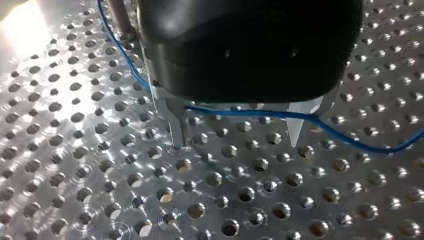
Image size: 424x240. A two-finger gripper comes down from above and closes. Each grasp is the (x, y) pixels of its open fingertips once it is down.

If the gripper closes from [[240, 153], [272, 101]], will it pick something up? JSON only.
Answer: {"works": true}

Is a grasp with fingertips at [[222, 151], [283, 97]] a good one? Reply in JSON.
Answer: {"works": true}

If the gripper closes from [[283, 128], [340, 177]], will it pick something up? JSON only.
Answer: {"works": false, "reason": "blocked"}

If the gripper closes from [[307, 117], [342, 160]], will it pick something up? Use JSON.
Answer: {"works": true}

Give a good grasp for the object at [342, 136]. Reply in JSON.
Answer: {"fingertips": [[304, 110], [348, 169]]}

